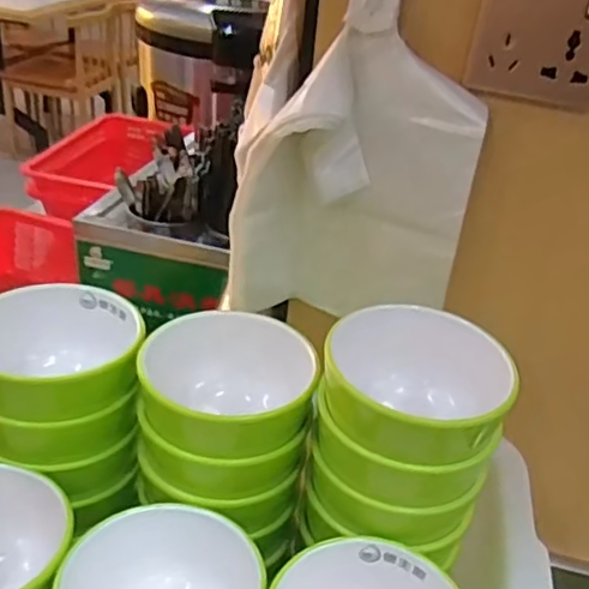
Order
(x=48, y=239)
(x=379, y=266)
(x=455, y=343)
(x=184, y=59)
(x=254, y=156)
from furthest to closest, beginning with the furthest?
(x=184, y=59)
(x=48, y=239)
(x=379, y=266)
(x=254, y=156)
(x=455, y=343)

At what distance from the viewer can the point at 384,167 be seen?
49.8 centimetres

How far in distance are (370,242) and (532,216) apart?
12.0cm

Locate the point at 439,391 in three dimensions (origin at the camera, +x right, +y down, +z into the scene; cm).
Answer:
(8.9, 6.0, 43.5)

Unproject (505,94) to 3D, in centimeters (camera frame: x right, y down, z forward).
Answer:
(13.9, -13.1, 47.2)

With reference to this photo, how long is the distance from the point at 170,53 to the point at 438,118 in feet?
4.020

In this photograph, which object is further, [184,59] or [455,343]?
[184,59]

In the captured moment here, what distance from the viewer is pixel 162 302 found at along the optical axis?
2.968 feet

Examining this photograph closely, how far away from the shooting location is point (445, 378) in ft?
1.424

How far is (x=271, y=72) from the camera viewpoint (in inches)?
20.13

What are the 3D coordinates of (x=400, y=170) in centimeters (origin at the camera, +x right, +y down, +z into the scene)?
(7.2, -8.5, 49.4)

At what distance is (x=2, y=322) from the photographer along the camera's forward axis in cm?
47.7

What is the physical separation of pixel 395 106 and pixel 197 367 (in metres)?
0.217

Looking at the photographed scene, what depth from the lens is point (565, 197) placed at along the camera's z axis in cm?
51.1

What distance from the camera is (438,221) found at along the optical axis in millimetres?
492

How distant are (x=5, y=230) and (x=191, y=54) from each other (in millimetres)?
639

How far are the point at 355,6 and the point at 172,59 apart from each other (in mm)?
1195

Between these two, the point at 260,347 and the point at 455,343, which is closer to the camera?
the point at 455,343

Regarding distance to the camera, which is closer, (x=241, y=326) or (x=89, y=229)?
(x=241, y=326)

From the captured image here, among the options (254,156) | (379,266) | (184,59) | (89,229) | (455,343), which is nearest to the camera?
(455,343)

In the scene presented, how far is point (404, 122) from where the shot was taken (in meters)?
0.483

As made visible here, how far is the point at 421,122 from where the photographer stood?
47.8cm

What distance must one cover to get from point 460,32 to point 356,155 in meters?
0.102
